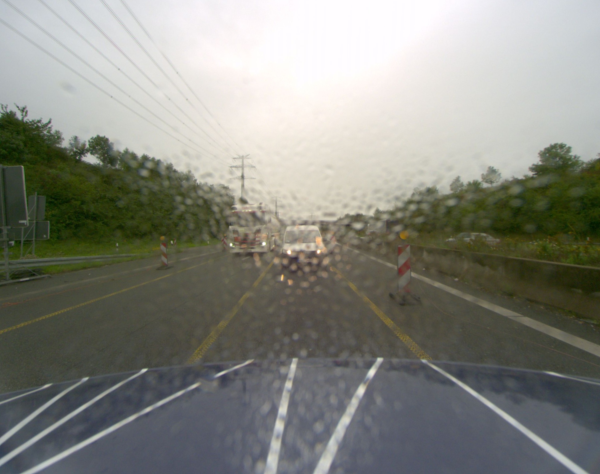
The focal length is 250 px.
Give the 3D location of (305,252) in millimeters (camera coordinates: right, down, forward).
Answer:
(188, 568, 9326)

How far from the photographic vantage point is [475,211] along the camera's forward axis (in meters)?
50.1

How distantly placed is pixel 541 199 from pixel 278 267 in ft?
184

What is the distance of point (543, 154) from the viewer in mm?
53698

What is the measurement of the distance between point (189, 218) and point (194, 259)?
88.2ft

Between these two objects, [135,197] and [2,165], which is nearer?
[2,165]

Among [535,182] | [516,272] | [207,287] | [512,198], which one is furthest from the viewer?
[535,182]

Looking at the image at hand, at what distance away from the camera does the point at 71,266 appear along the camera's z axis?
11.8m

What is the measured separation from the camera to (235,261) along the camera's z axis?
47.0 feet

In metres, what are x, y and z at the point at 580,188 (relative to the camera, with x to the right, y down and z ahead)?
(43.51, -7.56, 39.77)

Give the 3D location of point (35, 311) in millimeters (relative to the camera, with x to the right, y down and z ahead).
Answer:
(-6098, 1706, 5692)

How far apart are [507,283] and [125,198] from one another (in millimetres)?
36425

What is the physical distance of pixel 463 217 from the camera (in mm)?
52363

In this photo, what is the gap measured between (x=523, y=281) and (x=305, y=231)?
24.1 ft

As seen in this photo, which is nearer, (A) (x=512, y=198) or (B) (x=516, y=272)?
(B) (x=516, y=272)

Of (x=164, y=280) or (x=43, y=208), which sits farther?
(x=43, y=208)

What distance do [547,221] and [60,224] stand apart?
64.0 m

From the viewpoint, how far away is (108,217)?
27591 mm

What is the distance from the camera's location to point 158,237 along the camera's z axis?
105 ft

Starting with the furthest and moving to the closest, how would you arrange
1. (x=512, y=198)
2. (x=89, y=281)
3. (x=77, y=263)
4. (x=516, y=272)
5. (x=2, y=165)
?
(x=512, y=198) > (x=2, y=165) > (x=77, y=263) > (x=89, y=281) > (x=516, y=272)

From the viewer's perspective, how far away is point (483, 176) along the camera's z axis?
6967 cm

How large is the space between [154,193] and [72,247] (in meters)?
19.6

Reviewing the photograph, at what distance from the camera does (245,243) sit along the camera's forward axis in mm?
15791
